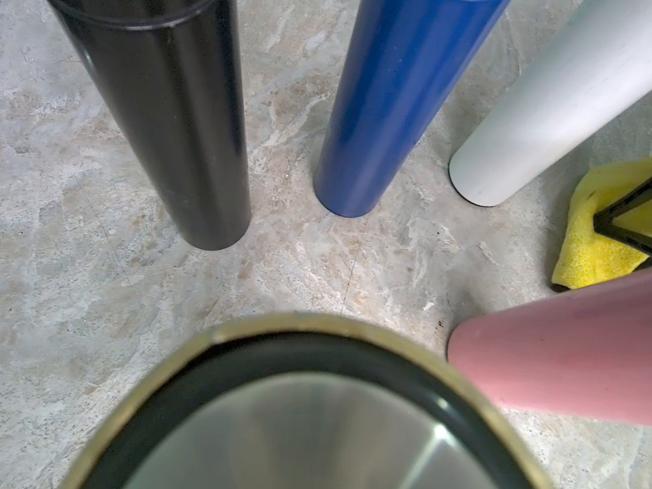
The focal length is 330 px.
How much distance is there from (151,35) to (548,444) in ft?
1.17

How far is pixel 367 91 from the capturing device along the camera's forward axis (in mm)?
184

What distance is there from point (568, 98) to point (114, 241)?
34.3 cm

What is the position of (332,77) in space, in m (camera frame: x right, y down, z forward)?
(0.006, -0.170, 0.359)

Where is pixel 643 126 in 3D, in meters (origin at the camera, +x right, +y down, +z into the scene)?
(0.374, -0.132, 0.418)

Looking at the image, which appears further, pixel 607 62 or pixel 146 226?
pixel 146 226

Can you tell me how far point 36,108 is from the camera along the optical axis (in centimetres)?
28.7

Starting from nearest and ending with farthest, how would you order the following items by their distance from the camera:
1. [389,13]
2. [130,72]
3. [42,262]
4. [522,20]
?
[130,72] < [389,13] < [42,262] < [522,20]

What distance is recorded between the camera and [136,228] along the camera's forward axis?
0.883 ft

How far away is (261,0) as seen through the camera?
0.38m

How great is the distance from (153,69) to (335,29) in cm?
33.4

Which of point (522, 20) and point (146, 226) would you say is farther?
point (522, 20)

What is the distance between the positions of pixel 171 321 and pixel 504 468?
23.6 centimetres

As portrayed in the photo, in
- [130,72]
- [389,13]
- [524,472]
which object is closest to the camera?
[524,472]

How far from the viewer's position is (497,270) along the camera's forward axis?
0.32 meters

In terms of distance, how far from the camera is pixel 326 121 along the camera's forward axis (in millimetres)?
340

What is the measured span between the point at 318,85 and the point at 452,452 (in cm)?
33.8

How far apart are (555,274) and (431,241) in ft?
0.36

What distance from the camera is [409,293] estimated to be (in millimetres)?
294

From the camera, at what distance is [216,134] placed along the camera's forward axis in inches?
6.09

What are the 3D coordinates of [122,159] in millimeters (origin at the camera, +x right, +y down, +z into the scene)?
(-185, -72, 286)

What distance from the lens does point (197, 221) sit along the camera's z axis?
22.2cm

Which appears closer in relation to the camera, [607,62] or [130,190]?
[607,62]
